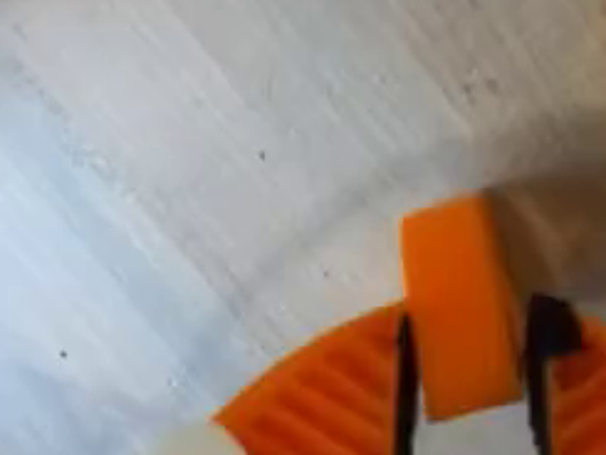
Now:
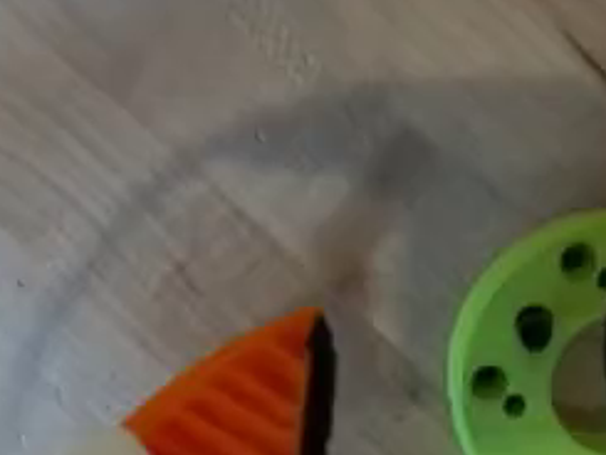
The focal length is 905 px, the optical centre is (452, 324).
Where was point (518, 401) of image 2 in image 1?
out of view
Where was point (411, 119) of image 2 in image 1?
out of view
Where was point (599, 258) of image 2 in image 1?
out of view
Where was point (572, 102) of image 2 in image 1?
out of view
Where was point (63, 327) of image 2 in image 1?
[346, 24]
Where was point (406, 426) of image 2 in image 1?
out of view
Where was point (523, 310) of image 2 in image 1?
out of view
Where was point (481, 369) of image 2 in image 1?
out of view
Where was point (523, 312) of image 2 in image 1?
out of view
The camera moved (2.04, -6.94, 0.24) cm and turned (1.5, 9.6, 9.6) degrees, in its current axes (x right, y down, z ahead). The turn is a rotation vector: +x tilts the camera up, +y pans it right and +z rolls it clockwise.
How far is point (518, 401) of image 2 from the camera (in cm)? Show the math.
In image 1: out of view, so can't triangulate
Depth by eye: about 24.0 cm
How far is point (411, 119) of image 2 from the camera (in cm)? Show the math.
In image 1: out of view, so can't triangulate
Depth by eye: about 24.5 cm
